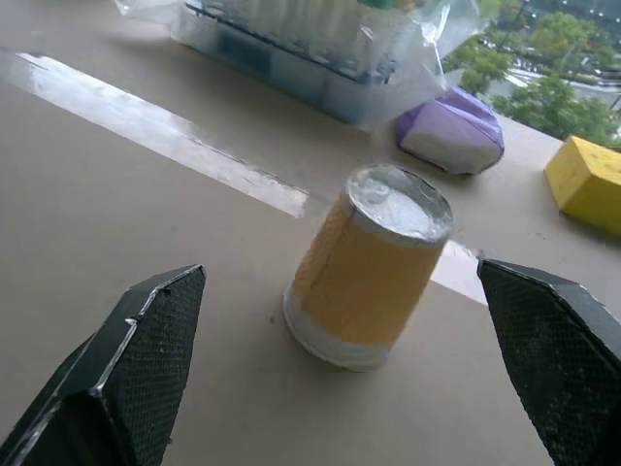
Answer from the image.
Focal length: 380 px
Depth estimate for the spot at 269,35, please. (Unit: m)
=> around 0.364 meters
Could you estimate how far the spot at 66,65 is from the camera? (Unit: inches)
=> around 13.1 inches
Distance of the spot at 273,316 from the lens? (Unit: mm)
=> around 203 millimeters
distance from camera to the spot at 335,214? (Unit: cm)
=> around 16.9 centimeters
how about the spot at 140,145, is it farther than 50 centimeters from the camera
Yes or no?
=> no
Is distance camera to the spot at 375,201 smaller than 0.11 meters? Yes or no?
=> no
